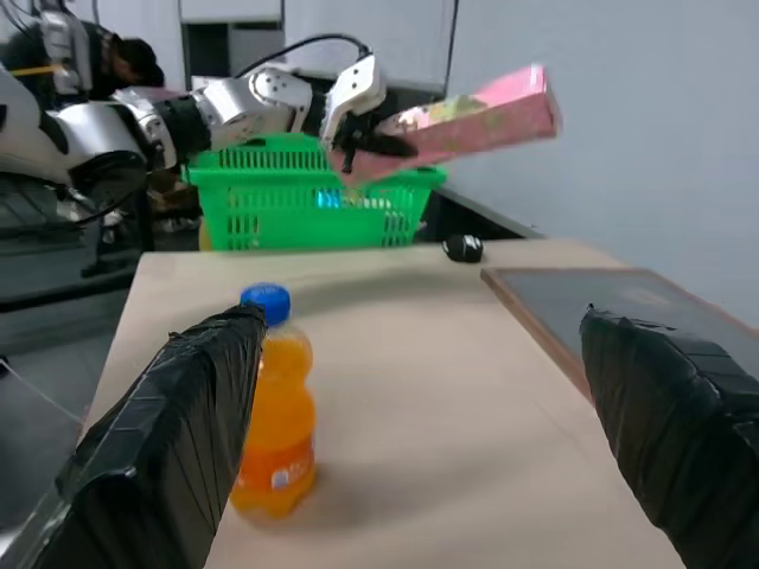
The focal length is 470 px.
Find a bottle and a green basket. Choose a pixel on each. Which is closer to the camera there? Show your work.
Bottle: pixel (278, 471), depth ≈ 26.6 cm
Green basket: pixel (273, 195), depth ≈ 62.8 cm
Depths: 26.6 < 62.8
Closer: bottle
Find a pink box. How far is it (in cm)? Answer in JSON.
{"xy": [512, 112], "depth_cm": 39.6}
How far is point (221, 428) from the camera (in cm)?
7.5
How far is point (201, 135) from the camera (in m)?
0.44
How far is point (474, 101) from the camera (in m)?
0.41
